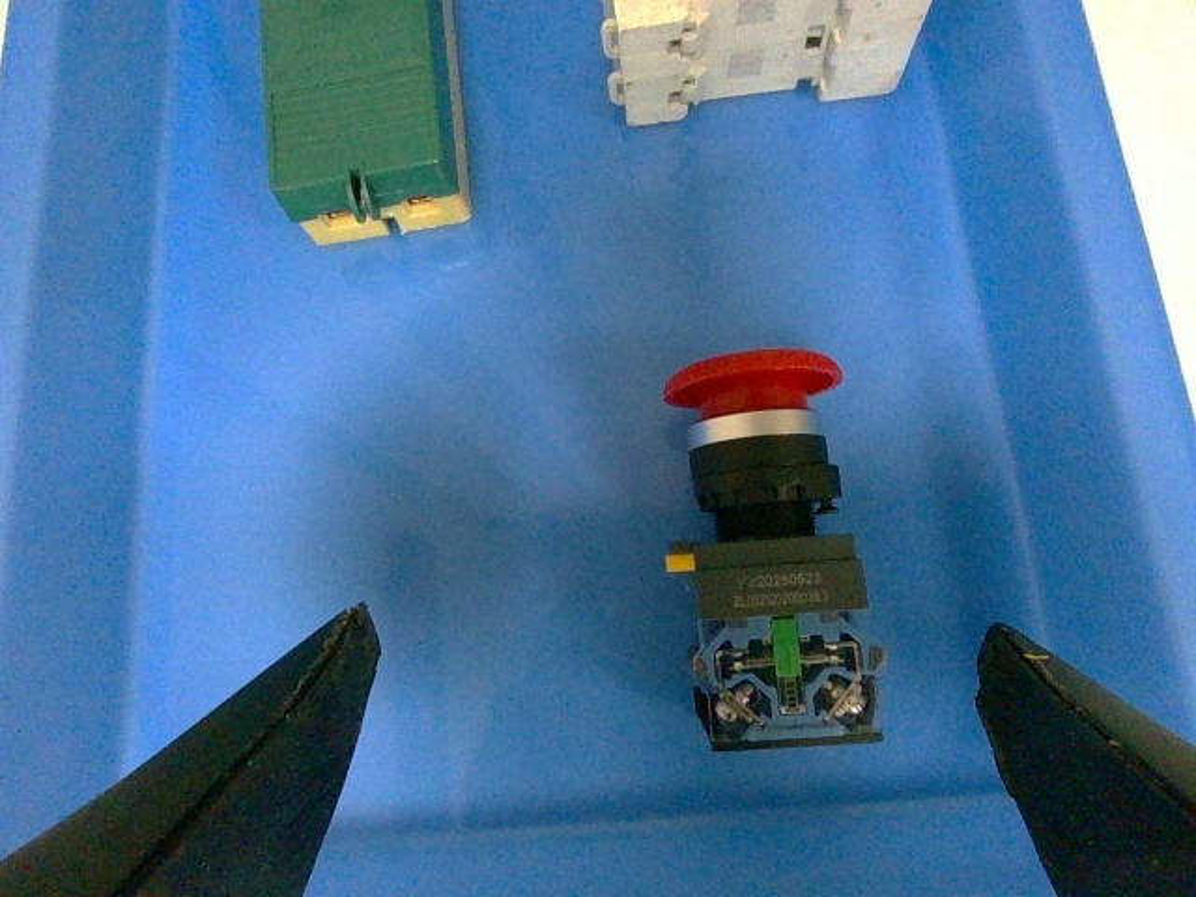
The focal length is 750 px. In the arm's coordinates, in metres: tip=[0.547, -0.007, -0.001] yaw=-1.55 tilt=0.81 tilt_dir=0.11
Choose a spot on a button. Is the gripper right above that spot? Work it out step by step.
Button: pixel (776, 580)
Going straight down, the gripper lands at: (659, 643)
Offset right in the picture: about 0.022 m
Offset up in the picture: about 0.010 m
Picture right, in the arm's axes = (cos(yaw), sin(yaw)) = (cos(-1.55), sin(-1.55)) = (0.021, -1.000)
Picture up, in the arm's axes = (-sin(yaw), cos(yaw)) = (1.000, 0.021)
Move = offset right * picture right + offset up * picture up = 0.022 * (0.021, -1.000) + 0.010 * (1.000, 0.021) = (0.010, -0.022) m
Target = tip + move = (0.547, -0.007) + (0.010, -0.022) = (0.557, -0.029) m
Distance to move = sqrt(0.010^2 + (-0.022)^2) = 0.024 m
Lined up (within 0.02 m)? 0.024 >= 0.02, so no
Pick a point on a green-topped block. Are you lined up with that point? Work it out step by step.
Green-topped block: pixel (361, 113)
Going straight down, the gripper lands at: (659, 643)
Offset right in the picture: about -0.071 m
Offset up in the picture: about 0.120 m
Picture right, in the arm's axes = (cos(yaw), sin(yaw)) = (cos(-1.55), sin(-1.55)) = (0.021, -1.000)
Picture up, in the arm's axes = (-sin(yaw), cos(yaw)) = (1.000, 0.021)
Move = offset right * picture right + offset up * picture up = -0.071 * (0.021, -1.000) + 0.120 * (1.000, 0.021) = (0.119, 0.074) m
Target = tip + move = (0.547, -0.007) + (0.119, 0.074) = (0.666, 0.067) m
Distance to move = sqrt(0.119^2 + 0.074^2) = 0.140 m
Lined up (within 0.02 m)? 0.140 >= 0.02, so no
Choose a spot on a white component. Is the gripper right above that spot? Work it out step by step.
White component: pixel (763, 53)
Going straight down, the gripper lands at: (659, 643)
Offset right in the picture: about 0.028 m
Offset up in the picture: about 0.141 m
Picture right, in the arm's axes = (cos(yaw), sin(yaw)) = (cos(-1.55), sin(-1.55)) = (0.021, -1.000)
Picture up, in the arm's axes = (-sin(yaw), cos(yaw)) = (1.000, 0.021)
Move = offset right * picture right + offset up * picture up = 0.028 * (0.021, -1.000) + 0.141 * (1.000, 0.021) = (0.142, -0.025) m
Target = tip + move = (0.547, -0.007) + (0.142, -0.025) = (0.689, -0.032) m
Distance to move = sqrt(0.142^2 + (-0.025)^2) = 0.144 m
Lined up (within 0.02 m)? 0.144 >= 0.02, so no
